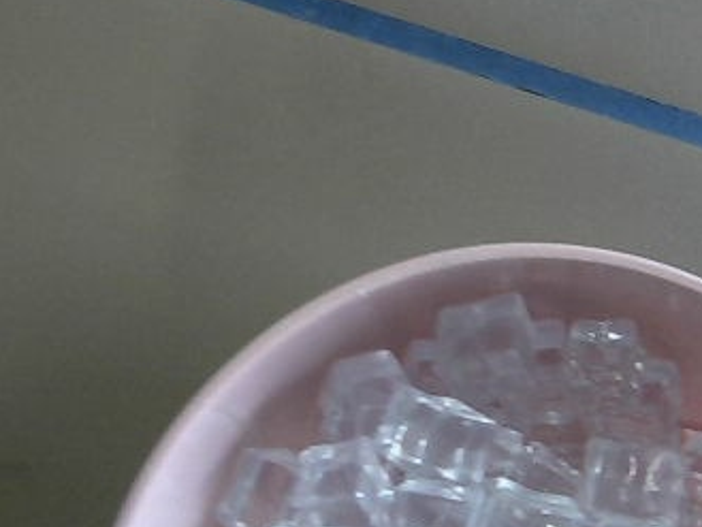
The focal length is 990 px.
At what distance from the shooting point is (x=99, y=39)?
0.328 metres

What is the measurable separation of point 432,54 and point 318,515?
0.153 m

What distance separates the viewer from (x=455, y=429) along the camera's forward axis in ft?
0.871

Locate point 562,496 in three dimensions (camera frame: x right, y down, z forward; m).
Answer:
(0.058, 0.064, 0.265)

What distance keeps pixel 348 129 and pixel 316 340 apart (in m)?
0.103

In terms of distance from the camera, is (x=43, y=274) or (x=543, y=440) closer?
(x=543, y=440)

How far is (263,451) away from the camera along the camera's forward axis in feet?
0.918

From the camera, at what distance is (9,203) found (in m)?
0.328

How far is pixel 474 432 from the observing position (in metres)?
0.267

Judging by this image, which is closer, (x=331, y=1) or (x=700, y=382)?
(x=700, y=382)

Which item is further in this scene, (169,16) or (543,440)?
(169,16)

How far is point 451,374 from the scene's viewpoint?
0.894ft

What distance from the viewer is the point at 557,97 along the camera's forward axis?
0.323 metres

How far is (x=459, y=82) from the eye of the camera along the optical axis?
0.324m

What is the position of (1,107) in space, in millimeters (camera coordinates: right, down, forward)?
(-113, -50, 329)

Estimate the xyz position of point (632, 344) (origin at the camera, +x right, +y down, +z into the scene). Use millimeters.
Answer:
(79, 23, 271)

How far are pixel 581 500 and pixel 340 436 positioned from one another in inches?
2.75

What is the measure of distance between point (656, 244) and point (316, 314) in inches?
5.73

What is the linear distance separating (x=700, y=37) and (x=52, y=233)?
0.729 feet

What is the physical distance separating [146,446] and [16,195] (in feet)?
0.302

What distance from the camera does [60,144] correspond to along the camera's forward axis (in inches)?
12.91
